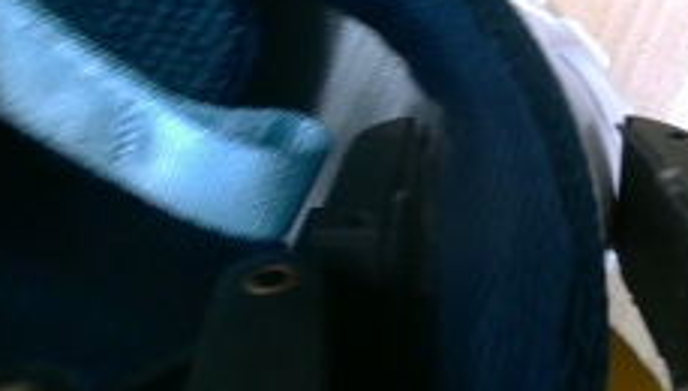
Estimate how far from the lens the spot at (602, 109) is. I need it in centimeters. Roughly 10 cm.
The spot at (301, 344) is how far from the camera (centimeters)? Roughly 6 cm.
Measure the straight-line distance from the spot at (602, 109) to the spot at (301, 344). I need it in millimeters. Roughly 66 mm.
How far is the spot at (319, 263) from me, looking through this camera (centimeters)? Roughly 7 cm.
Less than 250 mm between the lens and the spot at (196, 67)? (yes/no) Yes.
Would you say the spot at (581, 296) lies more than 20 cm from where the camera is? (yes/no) No.
